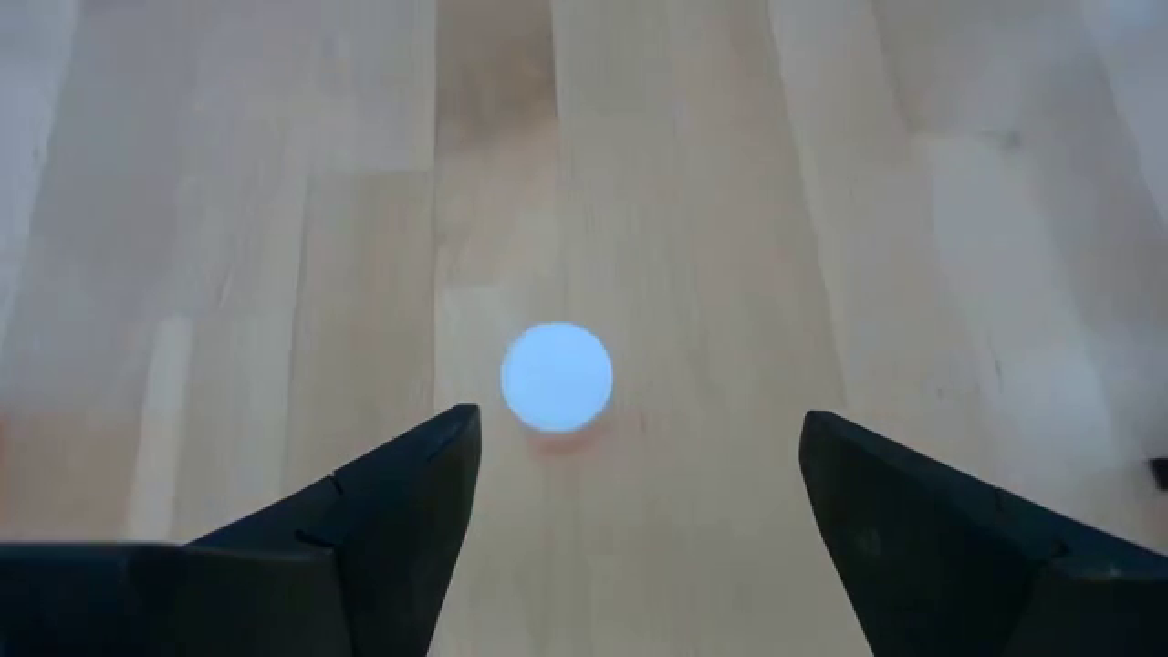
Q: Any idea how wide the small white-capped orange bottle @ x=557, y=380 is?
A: About 26 mm across.
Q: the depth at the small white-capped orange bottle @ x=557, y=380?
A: Around 137 mm.
